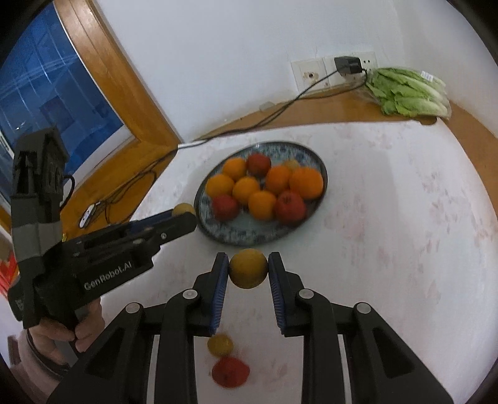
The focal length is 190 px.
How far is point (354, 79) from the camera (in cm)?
36.8
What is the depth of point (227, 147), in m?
0.365
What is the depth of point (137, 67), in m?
0.287
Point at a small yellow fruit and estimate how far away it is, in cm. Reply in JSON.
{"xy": [220, 345], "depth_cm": 13.0}
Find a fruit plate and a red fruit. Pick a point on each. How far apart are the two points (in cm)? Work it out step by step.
Fruit plate: pixel (244, 230), depth ≈ 21.4 cm
Red fruit: pixel (289, 206), depth ≈ 17.9 cm
Difference across the image ≈ 5.0 cm
Depth difference = 21.4 - 17.9 = 3.5 cm
Total distance = √(difference across the image² + depth difference²) = √(5.0² + 3.5²) = 6.1 cm
